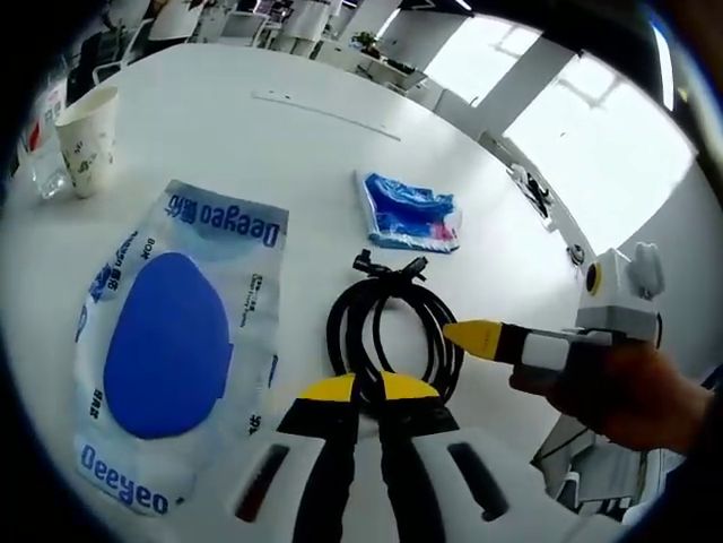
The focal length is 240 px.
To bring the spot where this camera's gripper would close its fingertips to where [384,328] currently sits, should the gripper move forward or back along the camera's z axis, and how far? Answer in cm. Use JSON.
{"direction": "forward", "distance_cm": 4.9}

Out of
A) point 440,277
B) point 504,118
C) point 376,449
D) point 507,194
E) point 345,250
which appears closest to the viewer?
point 376,449

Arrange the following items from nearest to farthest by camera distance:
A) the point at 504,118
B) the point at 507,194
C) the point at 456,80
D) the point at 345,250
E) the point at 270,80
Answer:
the point at 345,250, the point at 270,80, the point at 507,194, the point at 504,118, the point at 456,80

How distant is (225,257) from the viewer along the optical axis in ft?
0.43

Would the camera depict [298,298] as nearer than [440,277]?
Yes

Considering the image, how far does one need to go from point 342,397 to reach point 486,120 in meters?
3.22

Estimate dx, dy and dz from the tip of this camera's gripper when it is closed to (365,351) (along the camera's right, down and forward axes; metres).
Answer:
(0.000, 0.002, 0.022)

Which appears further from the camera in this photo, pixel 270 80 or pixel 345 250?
pixel 270 80

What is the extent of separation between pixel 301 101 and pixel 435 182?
0.907 feet

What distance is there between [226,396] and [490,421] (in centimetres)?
21.9

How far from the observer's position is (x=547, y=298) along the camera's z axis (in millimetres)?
407

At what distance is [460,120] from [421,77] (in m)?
1.55

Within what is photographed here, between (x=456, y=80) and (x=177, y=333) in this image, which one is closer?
(x=177, y=333)

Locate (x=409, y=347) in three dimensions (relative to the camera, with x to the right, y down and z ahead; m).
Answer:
(0.031, 0.060, 0.175)

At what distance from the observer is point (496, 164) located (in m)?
0.99

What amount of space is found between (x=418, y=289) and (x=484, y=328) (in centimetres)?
6.3

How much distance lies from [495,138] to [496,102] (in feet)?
2.57

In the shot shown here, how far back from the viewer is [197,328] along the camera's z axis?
0.331 ft

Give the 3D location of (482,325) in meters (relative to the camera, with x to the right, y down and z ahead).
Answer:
(0.076, 0.037, 0.144)

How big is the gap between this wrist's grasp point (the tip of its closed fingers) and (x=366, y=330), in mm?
41

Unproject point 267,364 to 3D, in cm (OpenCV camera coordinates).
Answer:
(-5.4, 5.1, 11.2)

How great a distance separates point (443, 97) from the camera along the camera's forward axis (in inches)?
48.79

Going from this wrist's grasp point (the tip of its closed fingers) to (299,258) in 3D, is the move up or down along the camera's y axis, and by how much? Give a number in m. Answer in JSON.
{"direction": "up", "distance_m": 0.059}

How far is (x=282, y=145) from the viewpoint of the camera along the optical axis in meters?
0.23

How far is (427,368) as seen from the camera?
0.560ft

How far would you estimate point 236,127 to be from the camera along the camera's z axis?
21.4 centimetres

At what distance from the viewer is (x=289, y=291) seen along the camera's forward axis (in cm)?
15.2
